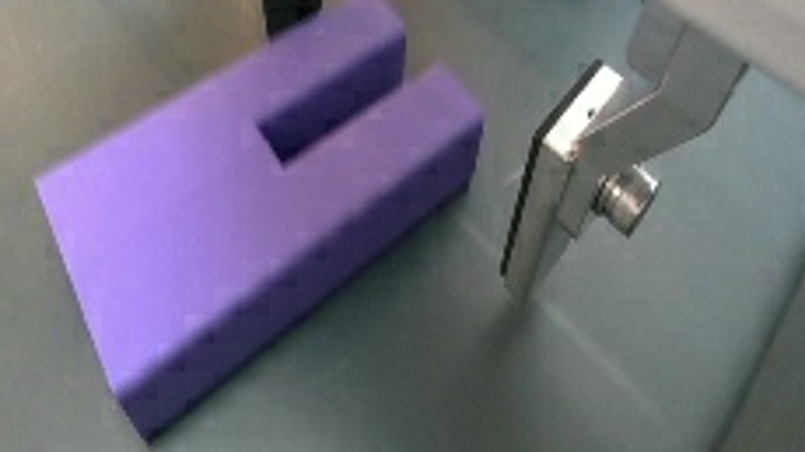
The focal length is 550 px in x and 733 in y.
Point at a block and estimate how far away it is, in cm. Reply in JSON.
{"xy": [211, 222], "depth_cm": 12.5}
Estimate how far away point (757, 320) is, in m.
0.139
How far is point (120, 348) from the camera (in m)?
0.111
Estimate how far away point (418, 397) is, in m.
0.129
